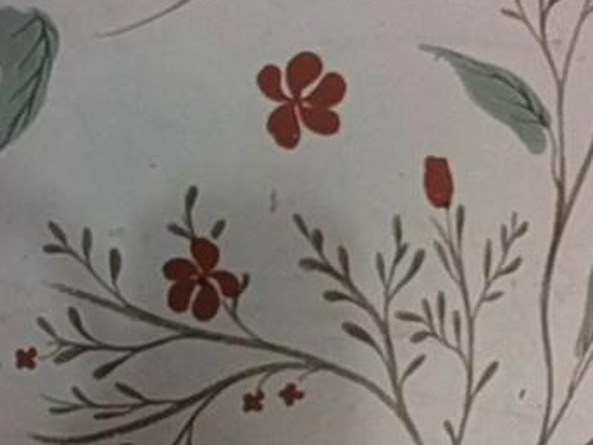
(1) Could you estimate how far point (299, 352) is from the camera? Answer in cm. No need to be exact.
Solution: 10 centimeters.
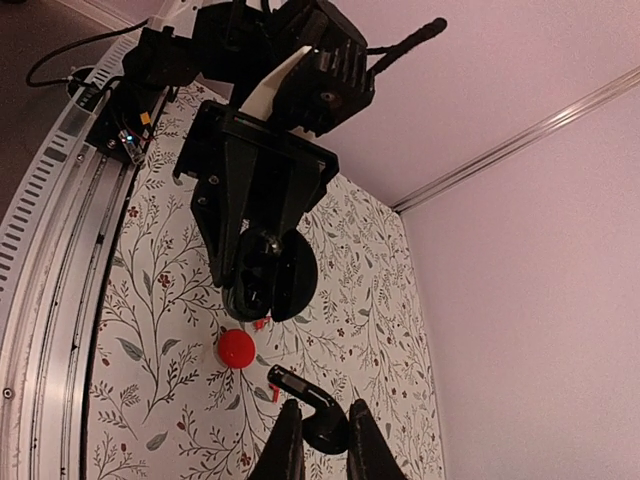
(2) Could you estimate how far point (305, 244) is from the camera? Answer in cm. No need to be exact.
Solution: 17 centimeters.
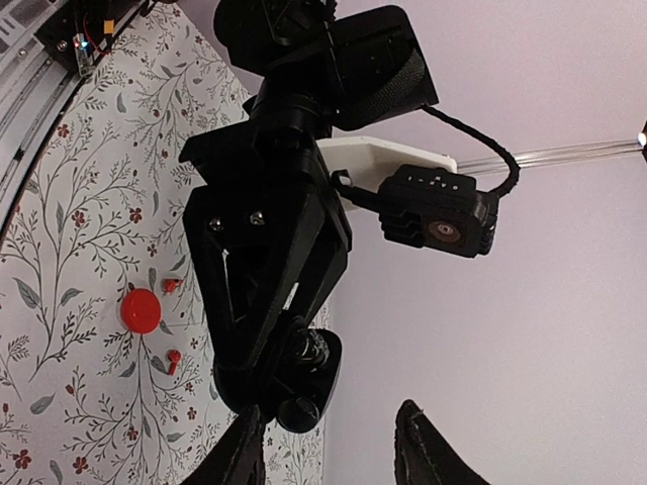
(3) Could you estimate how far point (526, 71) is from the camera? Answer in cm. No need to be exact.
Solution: 58 centimeters.
